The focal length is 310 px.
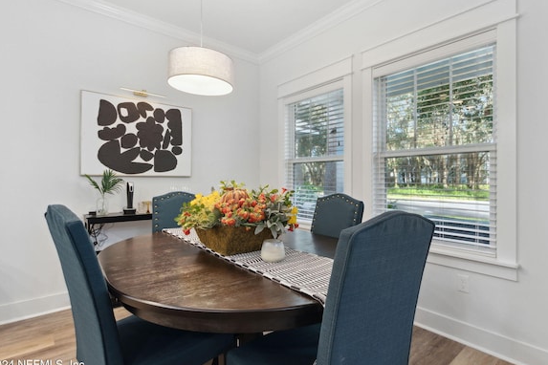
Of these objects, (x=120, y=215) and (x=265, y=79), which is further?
(x=265, y=79)

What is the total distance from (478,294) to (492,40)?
170 centimetres

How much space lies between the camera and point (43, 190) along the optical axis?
2708mm

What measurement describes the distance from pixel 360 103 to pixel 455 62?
827 millimetres

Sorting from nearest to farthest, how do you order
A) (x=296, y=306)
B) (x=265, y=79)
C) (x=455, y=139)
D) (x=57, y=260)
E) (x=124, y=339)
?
(x=296, y=306)
(x=124, y=339)
(x=455, y=139)
(x=57, y=260)
(x=265, y=79)

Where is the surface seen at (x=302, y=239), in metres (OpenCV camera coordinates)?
(0.19, 0.37, 2.00)

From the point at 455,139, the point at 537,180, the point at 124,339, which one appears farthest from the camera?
the point at 455,139

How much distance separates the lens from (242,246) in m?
1.58

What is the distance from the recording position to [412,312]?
42.3 inches

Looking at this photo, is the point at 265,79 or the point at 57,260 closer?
the point at 57,260

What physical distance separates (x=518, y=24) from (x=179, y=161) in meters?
3.06

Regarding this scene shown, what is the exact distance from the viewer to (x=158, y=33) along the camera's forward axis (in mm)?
3301

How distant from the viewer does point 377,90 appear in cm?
271

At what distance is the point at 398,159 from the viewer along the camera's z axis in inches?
102

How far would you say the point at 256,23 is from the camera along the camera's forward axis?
3.24 metres

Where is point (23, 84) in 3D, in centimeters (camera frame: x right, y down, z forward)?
(-205, -80, 261)

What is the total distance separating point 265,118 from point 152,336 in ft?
10.3

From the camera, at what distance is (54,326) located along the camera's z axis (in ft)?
8.14

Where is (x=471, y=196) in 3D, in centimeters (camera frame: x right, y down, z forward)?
(139, 10, 214)

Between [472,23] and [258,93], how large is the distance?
2618mm

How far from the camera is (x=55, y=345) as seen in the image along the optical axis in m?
2.19

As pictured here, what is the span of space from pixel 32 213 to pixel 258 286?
8.14ft

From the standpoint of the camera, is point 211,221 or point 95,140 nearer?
point 211,221
